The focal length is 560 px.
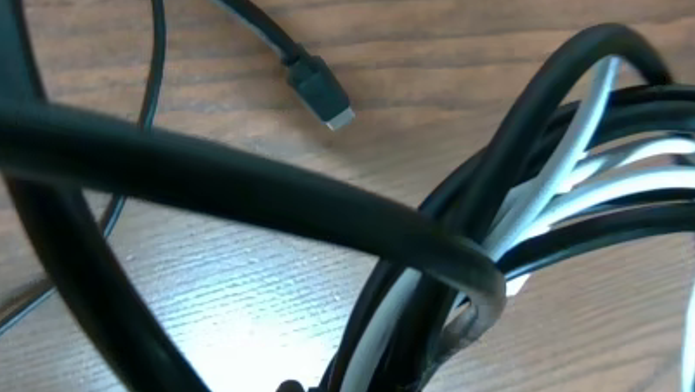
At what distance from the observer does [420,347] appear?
0.270 feet

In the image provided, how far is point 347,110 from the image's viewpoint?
0.843 feet

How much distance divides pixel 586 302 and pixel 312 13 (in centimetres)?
22.1

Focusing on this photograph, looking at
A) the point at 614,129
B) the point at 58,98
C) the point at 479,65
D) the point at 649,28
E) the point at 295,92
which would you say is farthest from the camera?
the point at 649,28

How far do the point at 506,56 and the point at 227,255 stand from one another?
16.6cm

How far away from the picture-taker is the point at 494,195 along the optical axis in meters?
0.085

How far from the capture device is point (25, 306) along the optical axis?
0.768 ft

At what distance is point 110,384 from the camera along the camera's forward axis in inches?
9.86

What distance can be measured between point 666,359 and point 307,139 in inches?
10.68

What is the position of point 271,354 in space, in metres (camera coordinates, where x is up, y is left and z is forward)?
(-0.077, 0.037, 0.270)

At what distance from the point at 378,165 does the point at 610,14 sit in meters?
0.148

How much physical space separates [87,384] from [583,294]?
0.863ft

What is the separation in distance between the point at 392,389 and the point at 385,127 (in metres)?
0.197

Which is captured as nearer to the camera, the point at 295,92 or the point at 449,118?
the point at 295,92

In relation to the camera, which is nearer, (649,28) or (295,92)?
(295,92)

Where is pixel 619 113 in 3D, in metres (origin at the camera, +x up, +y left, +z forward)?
(0.014, -0.047, 0.096)

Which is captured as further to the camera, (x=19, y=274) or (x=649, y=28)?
(x=649, y=28)

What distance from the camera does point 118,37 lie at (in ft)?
0.747

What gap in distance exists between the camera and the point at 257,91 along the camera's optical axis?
247mm

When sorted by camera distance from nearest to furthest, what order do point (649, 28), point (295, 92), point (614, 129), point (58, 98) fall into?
point (614, 129)
point (58, 98)
point (295, 92)
point (649, 28)

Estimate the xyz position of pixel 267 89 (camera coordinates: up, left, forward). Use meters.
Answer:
(0.046, 0.035, 0.248)

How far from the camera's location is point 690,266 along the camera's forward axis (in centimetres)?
34.1

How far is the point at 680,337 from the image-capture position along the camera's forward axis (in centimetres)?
34.9
